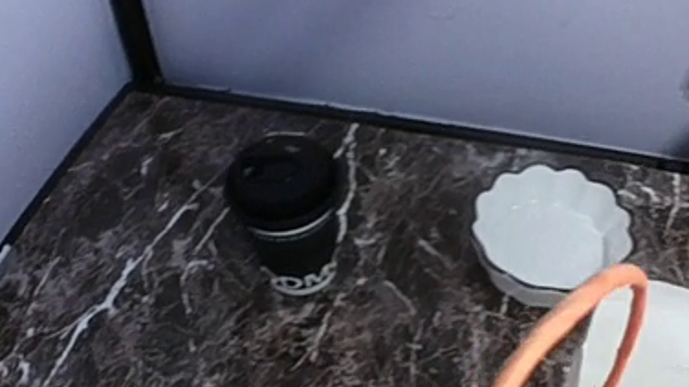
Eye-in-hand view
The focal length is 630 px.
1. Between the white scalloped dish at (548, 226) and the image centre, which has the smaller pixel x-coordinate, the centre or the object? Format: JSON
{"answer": "the centre"}
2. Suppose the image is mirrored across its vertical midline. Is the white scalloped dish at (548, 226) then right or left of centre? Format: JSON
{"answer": "left"}
